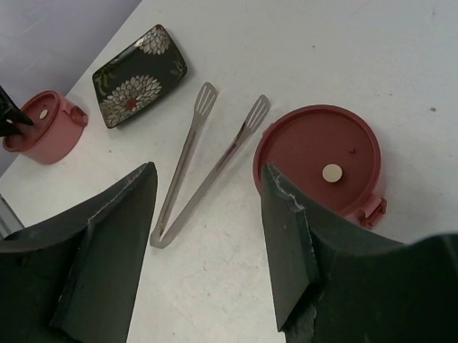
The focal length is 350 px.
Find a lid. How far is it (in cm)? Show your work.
Location: (322, 145)
Edges: (263, 137), (378, 172)
Apparent span = sqrt((378 - 263)**2 + (172 - 137)**2) = 120 px
Actual span ~ 14.1 cm
Depth = focal length * actual span / apparent span = 350 * 14.1 / 120 = 41.1 cm
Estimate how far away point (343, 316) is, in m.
0.060
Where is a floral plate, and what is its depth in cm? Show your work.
Location: (145, 72)
Edges: (99, 106), (176, 48)
Apparent span = sqrt((176 - 99)**2 + (106 - 48)**2) = 96 px
Actual span ~ 19.4 cm
Depth = focal length * actual span / apparent span = 350 * 19.4 / 96 = 70.7 cm
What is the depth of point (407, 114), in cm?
45.1
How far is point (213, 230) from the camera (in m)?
0.493
